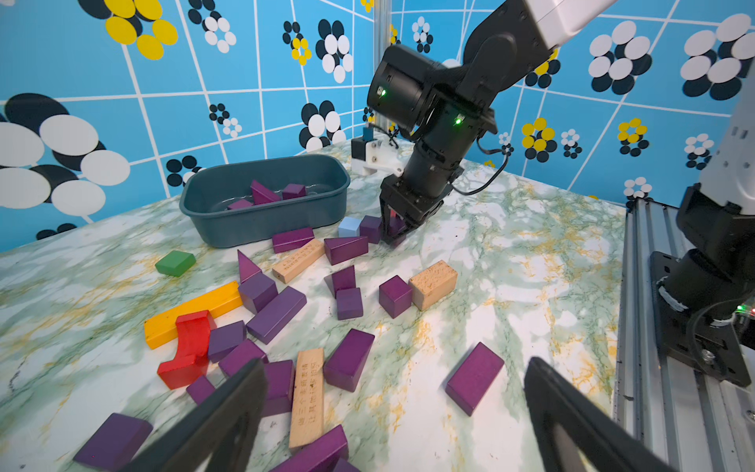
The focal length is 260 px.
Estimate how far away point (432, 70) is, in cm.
25.9
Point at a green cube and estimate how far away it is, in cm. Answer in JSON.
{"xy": [174, 264], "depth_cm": 34.7}
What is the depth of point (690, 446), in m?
0.23
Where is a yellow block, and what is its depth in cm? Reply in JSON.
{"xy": [218, 300], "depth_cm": 30.6}
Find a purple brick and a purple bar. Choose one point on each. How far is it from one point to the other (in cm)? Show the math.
Purple brick: pixel (468, 386), depth ≈ 24.4 cm
Purple bar: pixel (344, 366), depth ≈ 24.6 cm
Difference across the image ≈ 11.5 cm
Depth difference = 24.6 − 24.4 = 0.2 cm
Total distance = √(difference across the image² + depth difference²) = √(11.5² + 0.2²) = 11.5 cm
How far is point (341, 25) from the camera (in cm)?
70.6
